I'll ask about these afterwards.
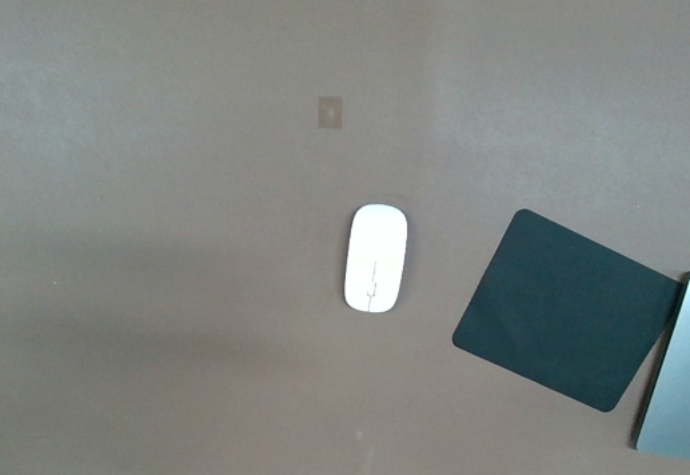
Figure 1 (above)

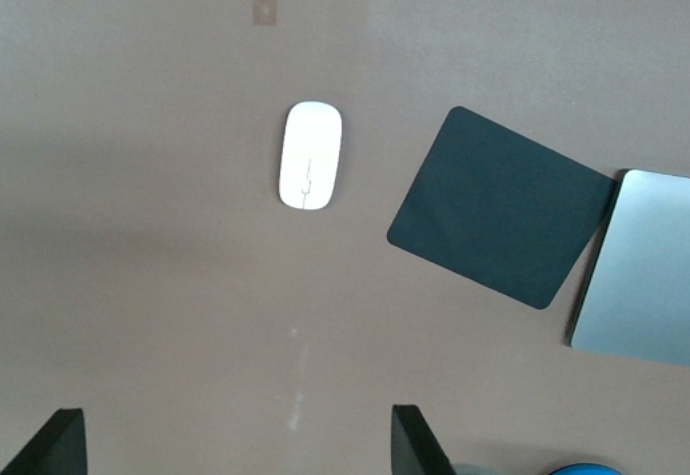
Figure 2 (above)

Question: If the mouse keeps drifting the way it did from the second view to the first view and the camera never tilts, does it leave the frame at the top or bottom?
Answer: Bottom

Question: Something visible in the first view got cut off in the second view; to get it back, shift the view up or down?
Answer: Up

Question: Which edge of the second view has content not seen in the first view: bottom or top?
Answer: Bottom

